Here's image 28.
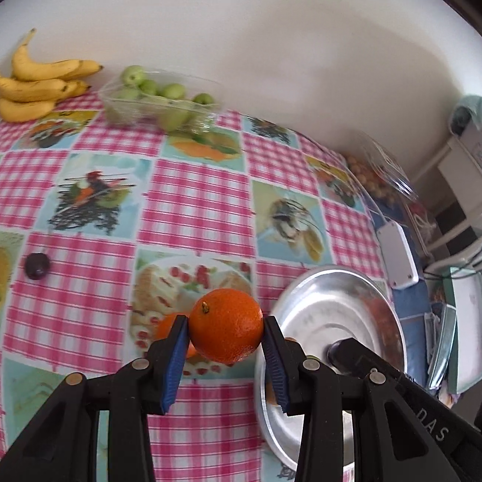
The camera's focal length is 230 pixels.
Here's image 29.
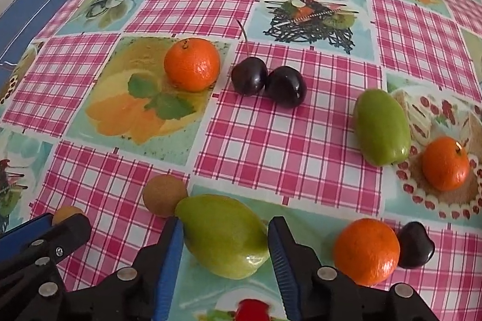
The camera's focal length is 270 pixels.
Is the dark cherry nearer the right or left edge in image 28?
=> Left.
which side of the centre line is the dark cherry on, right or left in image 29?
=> Right.
